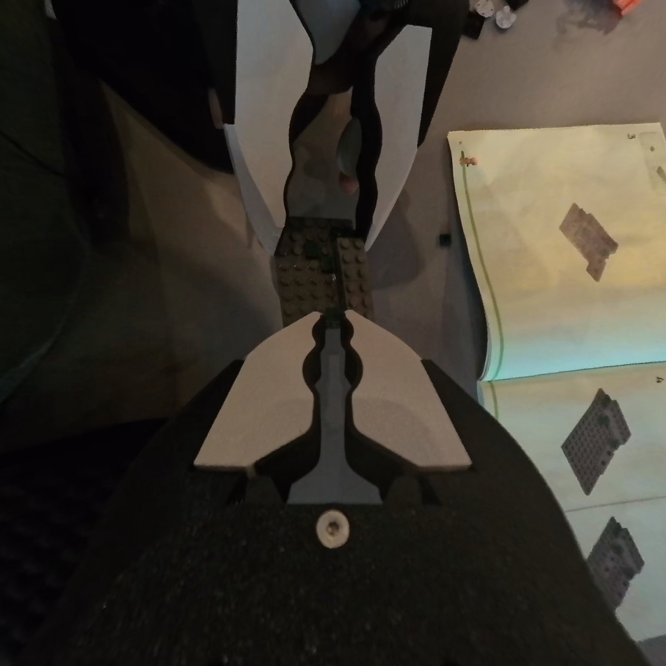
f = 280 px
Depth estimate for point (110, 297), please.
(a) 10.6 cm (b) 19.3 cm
b
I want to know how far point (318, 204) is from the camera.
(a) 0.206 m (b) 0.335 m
a
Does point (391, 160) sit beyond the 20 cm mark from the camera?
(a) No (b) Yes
a
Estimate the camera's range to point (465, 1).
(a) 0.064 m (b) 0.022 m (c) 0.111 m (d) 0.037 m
c
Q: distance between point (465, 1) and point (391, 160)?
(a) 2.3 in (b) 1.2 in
a
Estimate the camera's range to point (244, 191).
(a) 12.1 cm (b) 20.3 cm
a
